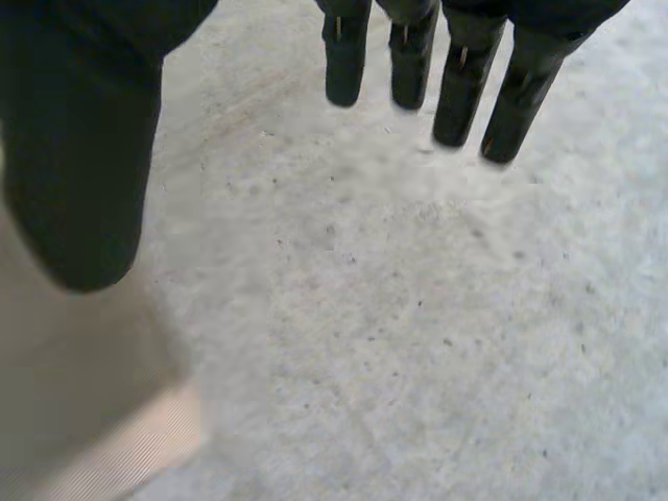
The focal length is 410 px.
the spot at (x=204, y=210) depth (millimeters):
496
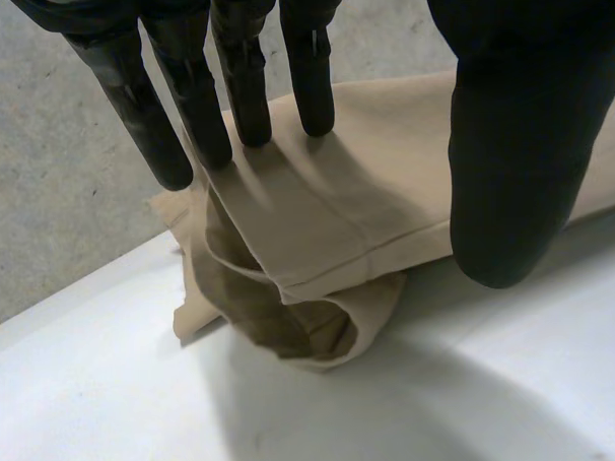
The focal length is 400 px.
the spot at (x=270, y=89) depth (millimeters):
654
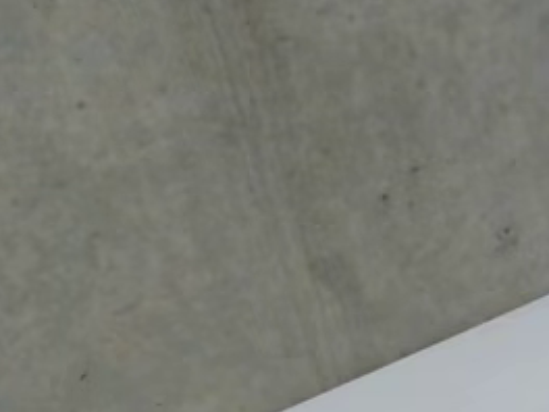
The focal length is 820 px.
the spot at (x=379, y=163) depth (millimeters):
753
